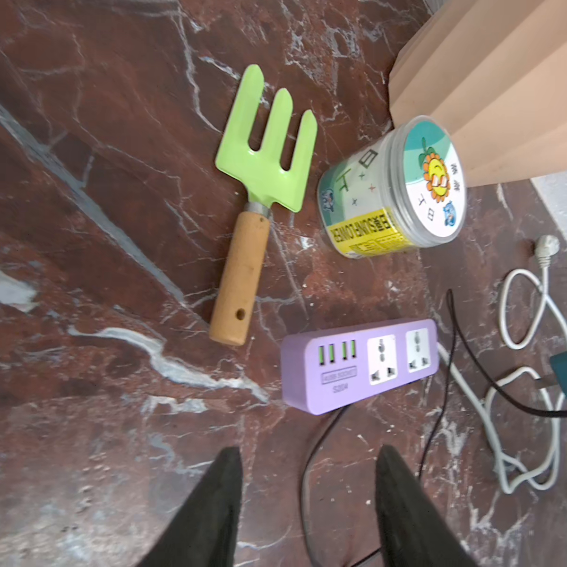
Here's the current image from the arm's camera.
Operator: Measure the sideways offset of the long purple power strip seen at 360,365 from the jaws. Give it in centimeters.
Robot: 4.2 centimeters to the right
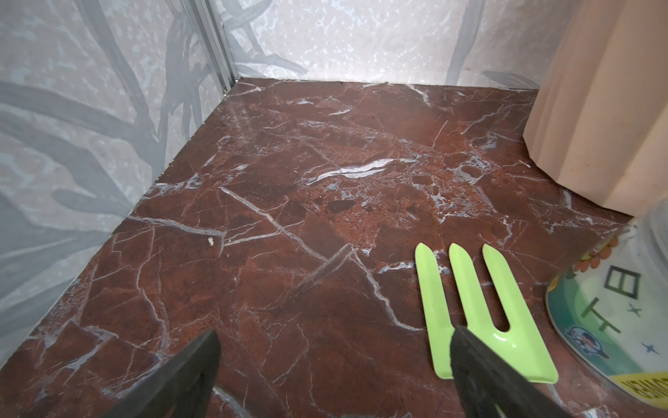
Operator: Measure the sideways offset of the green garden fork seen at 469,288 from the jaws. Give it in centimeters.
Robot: 9.9 centimeters to the right
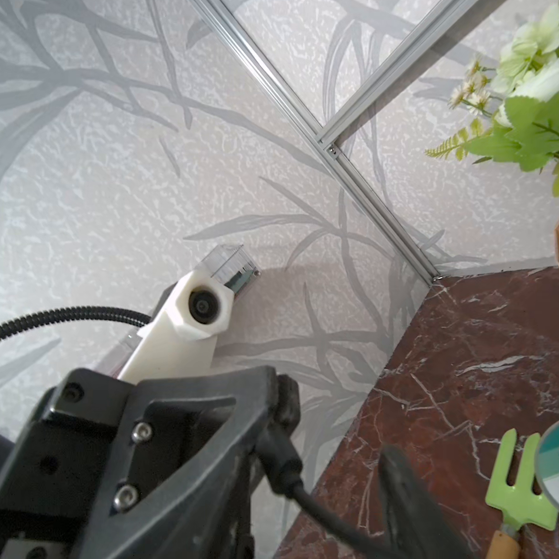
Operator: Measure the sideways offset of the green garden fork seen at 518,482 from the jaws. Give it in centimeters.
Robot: 22.4 centimeters to the right
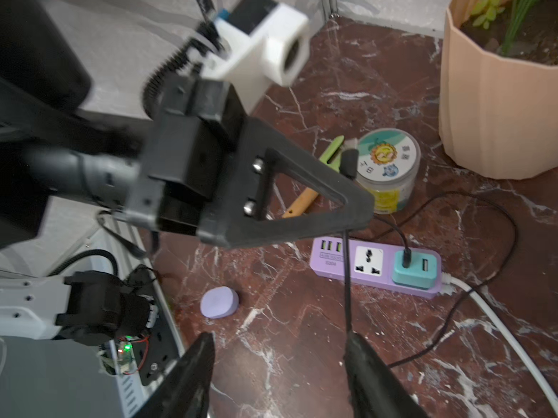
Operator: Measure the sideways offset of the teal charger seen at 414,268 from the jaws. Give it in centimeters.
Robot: 14.4 centimeters to the right
